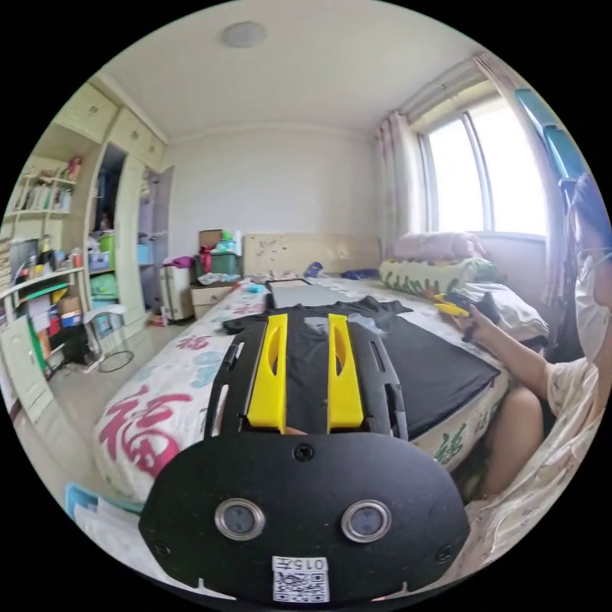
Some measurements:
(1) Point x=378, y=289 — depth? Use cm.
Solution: 180cm.
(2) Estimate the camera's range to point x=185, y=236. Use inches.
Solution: 99in.
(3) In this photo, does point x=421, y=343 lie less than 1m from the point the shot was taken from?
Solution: Yep.
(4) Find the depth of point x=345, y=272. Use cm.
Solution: 294cm.
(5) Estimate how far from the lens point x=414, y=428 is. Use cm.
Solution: 25cm.
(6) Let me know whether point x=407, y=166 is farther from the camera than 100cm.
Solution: Yep.
